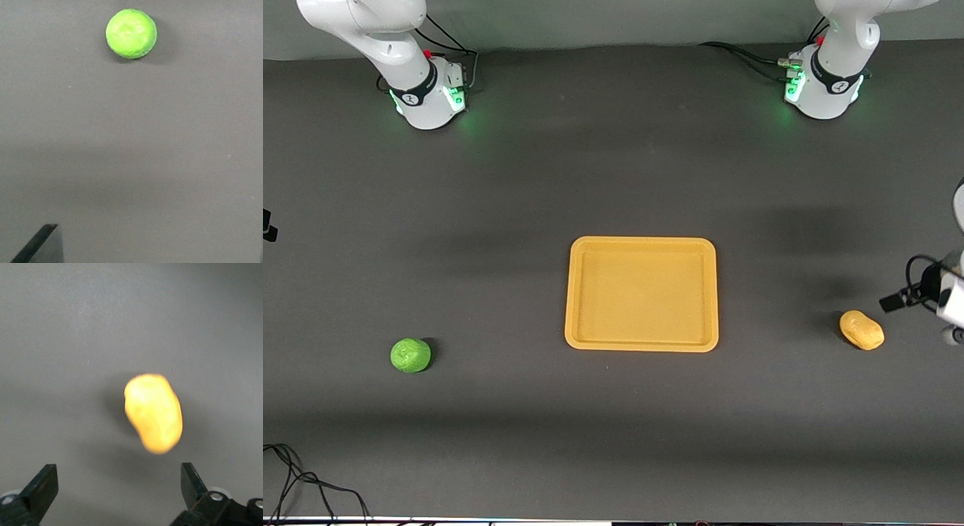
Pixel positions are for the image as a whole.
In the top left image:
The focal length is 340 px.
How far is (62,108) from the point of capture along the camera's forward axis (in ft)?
1.929

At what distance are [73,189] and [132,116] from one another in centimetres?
17.0

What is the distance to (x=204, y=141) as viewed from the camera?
22.14 inches

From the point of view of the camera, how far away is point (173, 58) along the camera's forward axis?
1.773 ft

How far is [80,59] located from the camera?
0.565 meters

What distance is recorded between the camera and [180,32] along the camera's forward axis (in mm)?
530

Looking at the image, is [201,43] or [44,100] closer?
[201,43]

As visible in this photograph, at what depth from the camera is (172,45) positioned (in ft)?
1.760

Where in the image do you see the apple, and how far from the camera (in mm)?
[132, 33], 474 mm

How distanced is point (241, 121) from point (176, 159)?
0.128 m

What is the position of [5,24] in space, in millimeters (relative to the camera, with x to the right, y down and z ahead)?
(-202, -175, 571)

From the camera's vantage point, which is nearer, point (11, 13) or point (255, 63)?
point (255, 63)

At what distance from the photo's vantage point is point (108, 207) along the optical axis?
61.5 cm

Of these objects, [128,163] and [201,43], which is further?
[128,163]

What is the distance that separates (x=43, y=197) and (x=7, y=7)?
326 mm

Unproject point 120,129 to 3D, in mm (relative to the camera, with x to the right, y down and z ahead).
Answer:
(-18, -4, 580)

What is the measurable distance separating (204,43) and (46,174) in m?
0.351

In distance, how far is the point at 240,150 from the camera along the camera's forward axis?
0.556m
